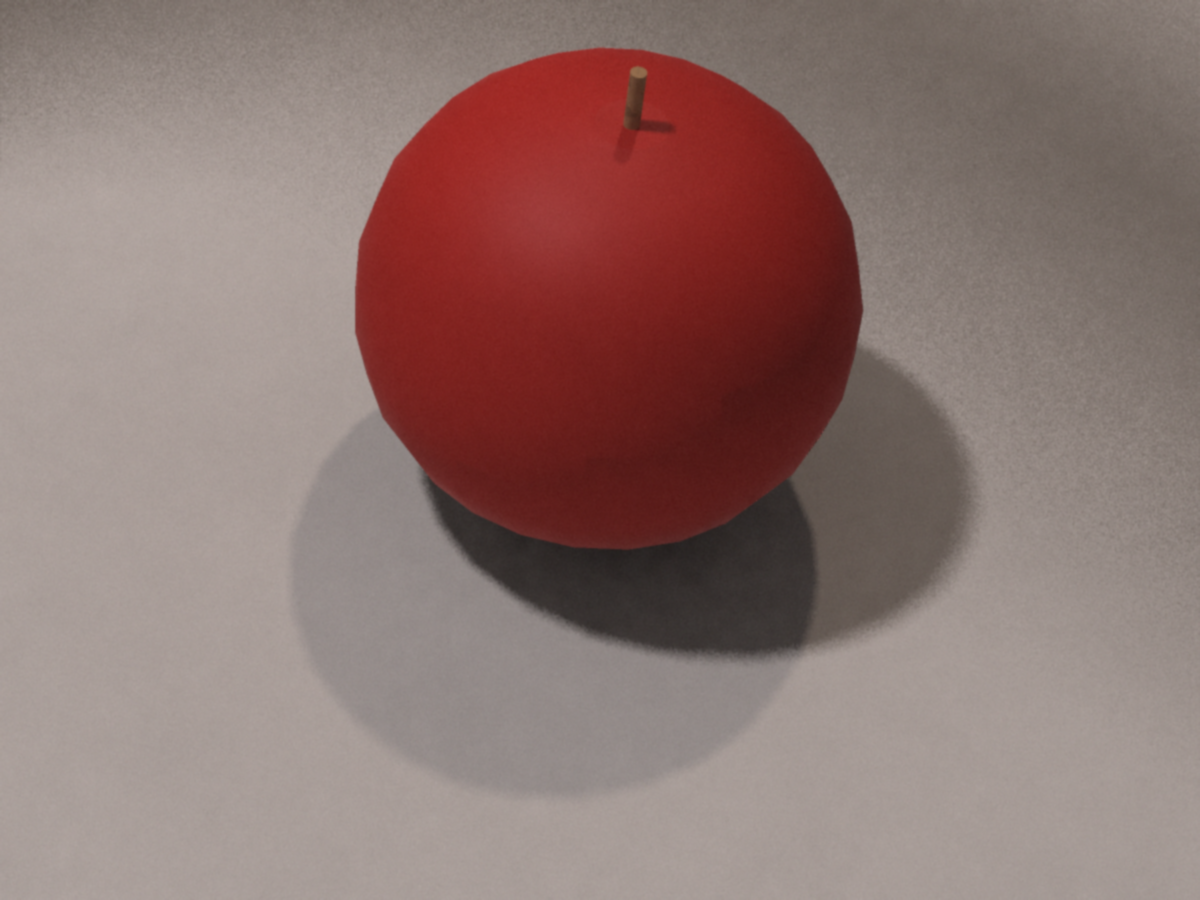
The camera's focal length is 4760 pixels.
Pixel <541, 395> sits 69.4 cm from the camera.
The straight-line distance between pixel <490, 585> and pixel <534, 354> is 5.4 cm.
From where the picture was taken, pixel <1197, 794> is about 71.7 cm away.
